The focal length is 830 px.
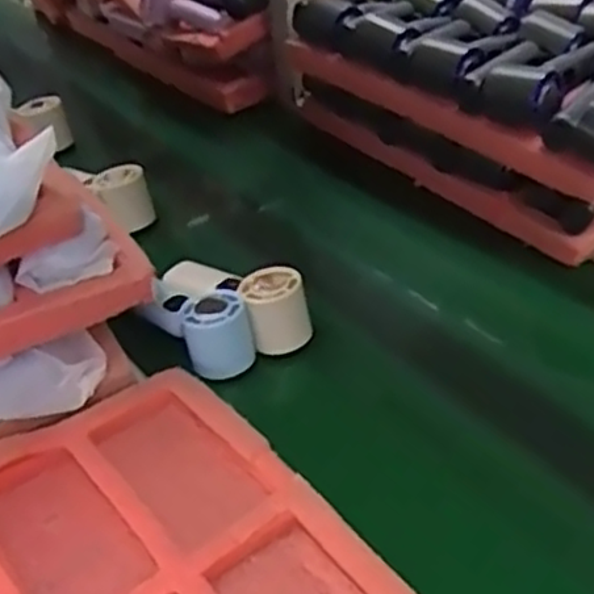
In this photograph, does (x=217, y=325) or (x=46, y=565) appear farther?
(x=217, y=325)

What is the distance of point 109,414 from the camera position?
62.4 centimetres

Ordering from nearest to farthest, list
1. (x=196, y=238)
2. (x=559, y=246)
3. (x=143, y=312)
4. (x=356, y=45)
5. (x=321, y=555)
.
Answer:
1. (x=321, y=555)
2. (x=143, y=312)
3. (x=559, y=246)
4. (x=356, y=45)
5. (x=196, y=238)

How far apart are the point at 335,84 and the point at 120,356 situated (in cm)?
48.0

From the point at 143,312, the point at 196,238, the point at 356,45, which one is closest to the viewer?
the point at 143,312

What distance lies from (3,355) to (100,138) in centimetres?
117.6

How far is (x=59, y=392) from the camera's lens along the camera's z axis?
621 millimetres

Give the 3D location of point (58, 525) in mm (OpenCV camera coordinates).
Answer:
(-165, 157, 563)

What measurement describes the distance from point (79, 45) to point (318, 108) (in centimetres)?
63.9

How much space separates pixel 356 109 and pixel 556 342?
1.175ft

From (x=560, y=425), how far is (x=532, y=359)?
75 mm

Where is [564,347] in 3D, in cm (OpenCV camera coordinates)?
(27.1, 5.2, 84.3)

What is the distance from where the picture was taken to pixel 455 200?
89.5 centimetres

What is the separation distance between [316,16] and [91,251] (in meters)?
0.50

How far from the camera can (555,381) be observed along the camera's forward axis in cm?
86.2

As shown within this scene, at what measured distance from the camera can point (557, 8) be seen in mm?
884

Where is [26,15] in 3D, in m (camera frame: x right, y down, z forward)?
(-0.662, -0.690, 2.016)

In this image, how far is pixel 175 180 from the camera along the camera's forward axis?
1.54 metres

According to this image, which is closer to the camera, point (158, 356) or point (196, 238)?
point (158, 356)

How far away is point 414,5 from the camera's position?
3.181 feet

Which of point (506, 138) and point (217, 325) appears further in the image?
point (506, 138)

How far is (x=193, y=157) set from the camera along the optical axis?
1508 millimetres

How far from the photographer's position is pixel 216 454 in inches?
24.15
